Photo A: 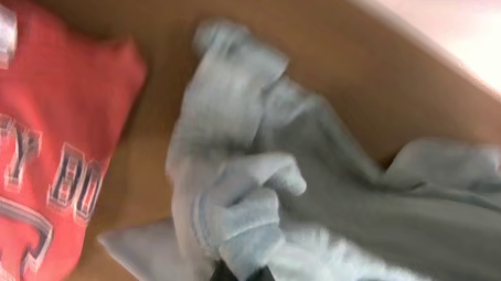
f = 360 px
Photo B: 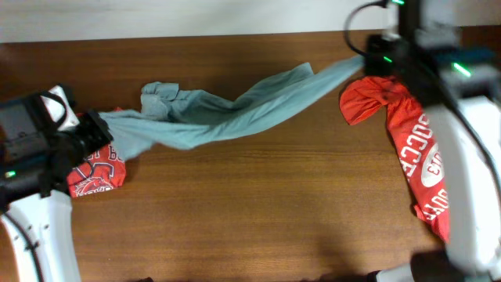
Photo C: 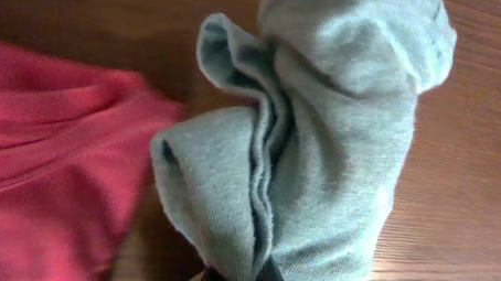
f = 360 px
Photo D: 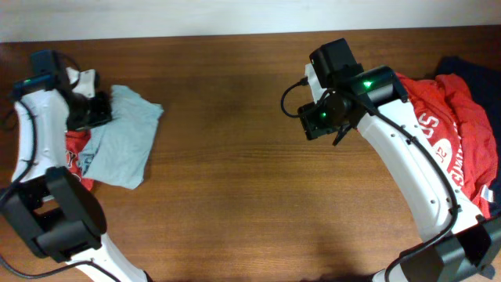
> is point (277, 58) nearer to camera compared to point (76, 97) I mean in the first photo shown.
no
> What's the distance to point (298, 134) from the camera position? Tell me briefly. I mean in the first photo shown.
0.438 m or so.
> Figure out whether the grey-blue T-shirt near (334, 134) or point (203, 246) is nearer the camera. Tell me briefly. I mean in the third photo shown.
That would be point (203, 246).
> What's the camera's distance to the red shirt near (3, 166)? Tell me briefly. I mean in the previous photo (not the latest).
The red shirt near (3, 166) sits about 0.161 m away.
